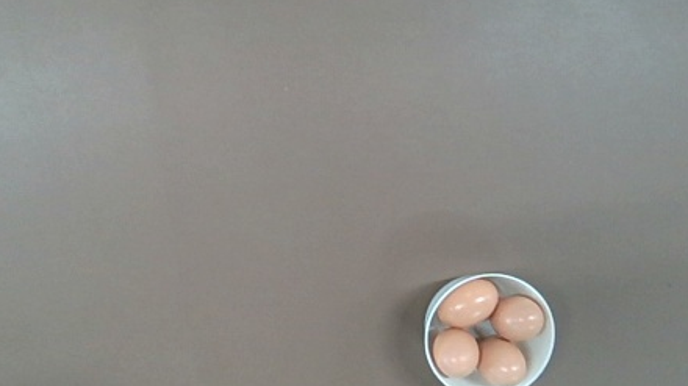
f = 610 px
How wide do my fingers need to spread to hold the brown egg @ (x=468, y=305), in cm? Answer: I'd estimate 4 centimeters.
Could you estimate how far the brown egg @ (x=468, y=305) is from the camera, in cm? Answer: 54 centimeters or so.
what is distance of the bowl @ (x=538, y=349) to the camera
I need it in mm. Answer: It's about 543 millimeters away.
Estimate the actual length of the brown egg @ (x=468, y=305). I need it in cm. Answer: I'd say 6 centimeters.
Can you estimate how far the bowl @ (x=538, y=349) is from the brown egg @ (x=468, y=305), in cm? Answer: Around 8 centimeters, point to point.
